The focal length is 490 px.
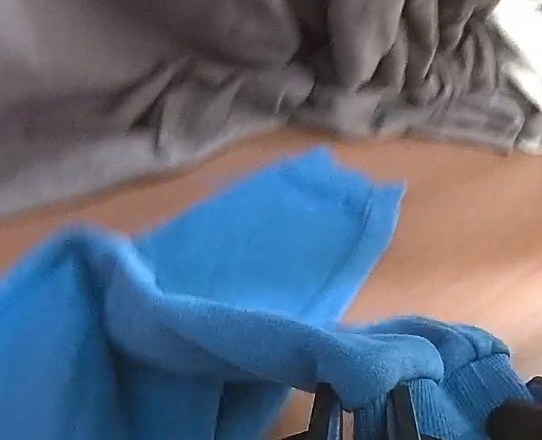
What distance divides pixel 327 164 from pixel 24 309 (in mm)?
252

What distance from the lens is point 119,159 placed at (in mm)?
358

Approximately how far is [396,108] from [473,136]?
0.089m

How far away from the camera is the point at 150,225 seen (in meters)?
0.323

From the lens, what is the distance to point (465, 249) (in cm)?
33.2

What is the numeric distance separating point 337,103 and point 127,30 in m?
0.195

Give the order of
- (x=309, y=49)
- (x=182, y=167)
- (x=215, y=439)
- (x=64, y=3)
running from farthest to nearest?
(x=309, y=49) > (x=182, y=167) > (x=64, y=3) > (x=215, y=439)

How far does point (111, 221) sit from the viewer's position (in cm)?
32.4

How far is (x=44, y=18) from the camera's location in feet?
0.897

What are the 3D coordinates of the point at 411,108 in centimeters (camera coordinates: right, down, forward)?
(13.4, -11.2, 45.5)

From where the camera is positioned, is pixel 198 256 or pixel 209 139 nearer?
pixel 198 256

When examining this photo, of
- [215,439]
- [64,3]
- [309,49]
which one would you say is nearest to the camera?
[215,439]

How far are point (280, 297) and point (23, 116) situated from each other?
0.228 m

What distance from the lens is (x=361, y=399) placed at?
0.368 feet

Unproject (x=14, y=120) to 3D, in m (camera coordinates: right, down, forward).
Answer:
(-0.189, -0.075, 0.314)

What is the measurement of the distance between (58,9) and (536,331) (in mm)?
382

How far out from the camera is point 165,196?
0.350 metres

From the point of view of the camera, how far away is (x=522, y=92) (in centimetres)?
45.6

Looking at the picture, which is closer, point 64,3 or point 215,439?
point 215,439

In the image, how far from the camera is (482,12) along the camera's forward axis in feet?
1.357

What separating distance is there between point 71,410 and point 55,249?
7.4cm

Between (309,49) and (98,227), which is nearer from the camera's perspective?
(98,227)

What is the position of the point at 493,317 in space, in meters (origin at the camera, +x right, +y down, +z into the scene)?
(0.140, 0.061, 0.279)
